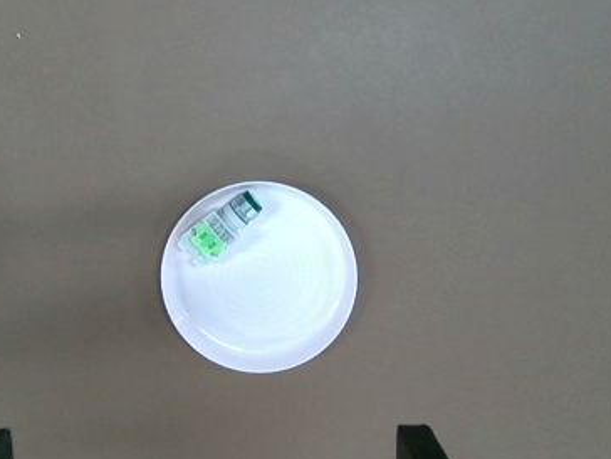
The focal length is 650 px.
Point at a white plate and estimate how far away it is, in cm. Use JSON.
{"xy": [262, 308], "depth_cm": 62.7}
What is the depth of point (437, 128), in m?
0.60
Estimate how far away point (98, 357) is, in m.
0.64
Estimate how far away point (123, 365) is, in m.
0.64
